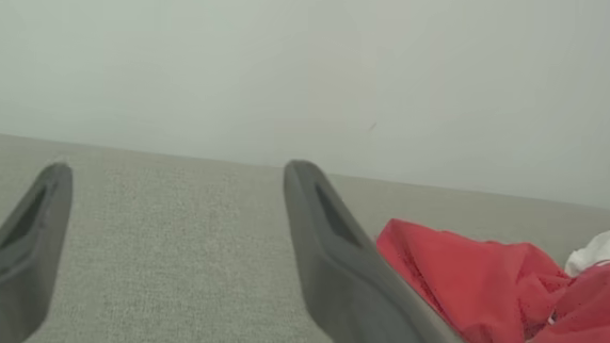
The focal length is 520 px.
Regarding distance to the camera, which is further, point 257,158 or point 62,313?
point 257,158

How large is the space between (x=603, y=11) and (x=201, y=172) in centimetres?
52.3

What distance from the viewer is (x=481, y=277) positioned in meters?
0.356

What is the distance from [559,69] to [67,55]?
589mm

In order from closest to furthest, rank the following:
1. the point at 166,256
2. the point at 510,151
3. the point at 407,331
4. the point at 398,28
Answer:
the point at 407,331
the point at 166,256
the point at 398,28
the point at 510,151

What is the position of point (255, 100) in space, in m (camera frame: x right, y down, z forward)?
(-0.060, -0.086, 0.638)

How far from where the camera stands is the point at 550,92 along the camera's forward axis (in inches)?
28.21

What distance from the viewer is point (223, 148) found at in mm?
655

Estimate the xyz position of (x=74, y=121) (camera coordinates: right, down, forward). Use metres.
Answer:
(-0.280, -0.061, 0.595)

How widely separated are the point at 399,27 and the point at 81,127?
396 millimetres

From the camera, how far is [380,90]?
2.191 feet

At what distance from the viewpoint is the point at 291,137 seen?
0.671 metres

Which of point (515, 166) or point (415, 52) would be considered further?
point (515, 166)

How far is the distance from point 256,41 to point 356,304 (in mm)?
556

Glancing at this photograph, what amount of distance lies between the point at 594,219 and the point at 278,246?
352 mm

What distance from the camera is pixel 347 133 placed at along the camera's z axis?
685 millimetres

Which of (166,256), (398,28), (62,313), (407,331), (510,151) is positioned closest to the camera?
(407,331)

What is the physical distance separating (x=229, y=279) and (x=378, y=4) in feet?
1.365

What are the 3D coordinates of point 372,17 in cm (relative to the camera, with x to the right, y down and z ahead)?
(7.5, -17.6, 62.6)

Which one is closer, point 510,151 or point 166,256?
point 166,256

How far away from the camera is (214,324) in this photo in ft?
0.924

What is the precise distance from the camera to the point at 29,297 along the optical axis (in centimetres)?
7.6

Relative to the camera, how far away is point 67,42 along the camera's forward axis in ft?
1.815
